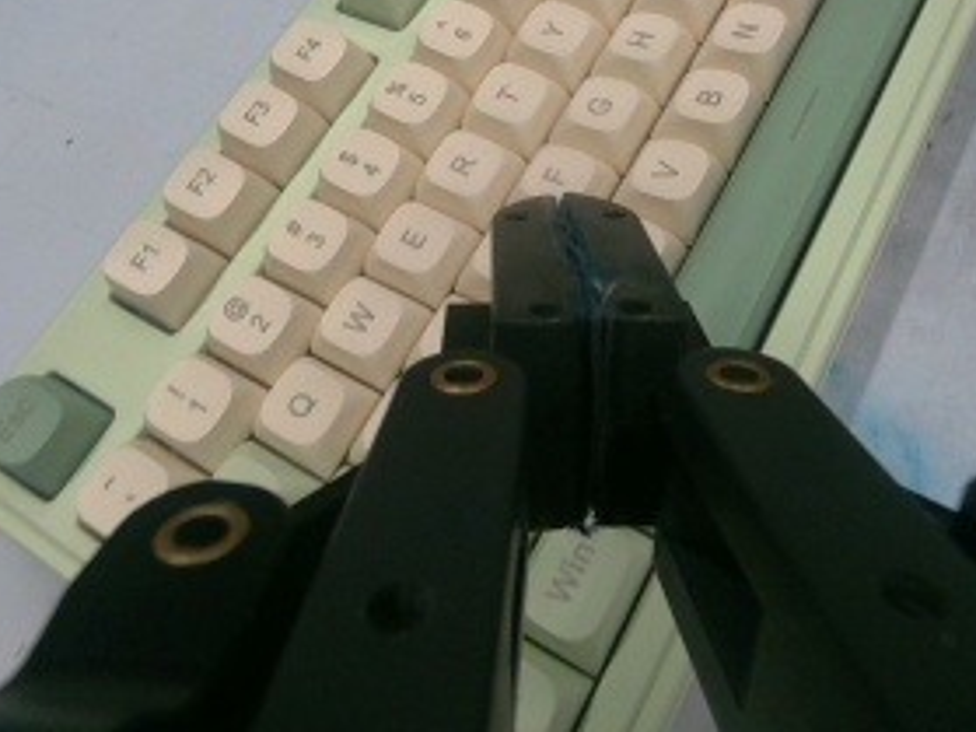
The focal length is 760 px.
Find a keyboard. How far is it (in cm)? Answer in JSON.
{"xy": [673, 54], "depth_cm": 15.8}
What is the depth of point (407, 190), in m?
0.156
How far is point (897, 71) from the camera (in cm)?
15.3
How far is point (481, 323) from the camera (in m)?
0.096
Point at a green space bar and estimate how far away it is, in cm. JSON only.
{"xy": [757, 232], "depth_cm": 13.6}
